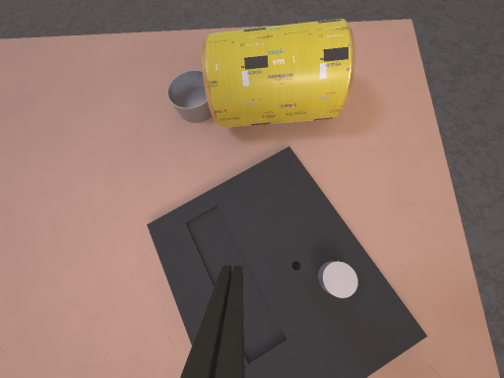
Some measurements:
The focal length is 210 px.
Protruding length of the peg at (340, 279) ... 1.6 centimeters
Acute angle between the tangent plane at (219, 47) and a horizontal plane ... 6 degrees
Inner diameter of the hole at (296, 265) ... 0.7 centimeters
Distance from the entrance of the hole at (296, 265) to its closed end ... 0.7 centimeters
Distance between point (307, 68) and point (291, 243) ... 12.9 centimeters
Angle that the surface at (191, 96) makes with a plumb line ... 90 degrees
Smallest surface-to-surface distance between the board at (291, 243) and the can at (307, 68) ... 2.1 centimeters
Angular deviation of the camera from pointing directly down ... 20 degrees
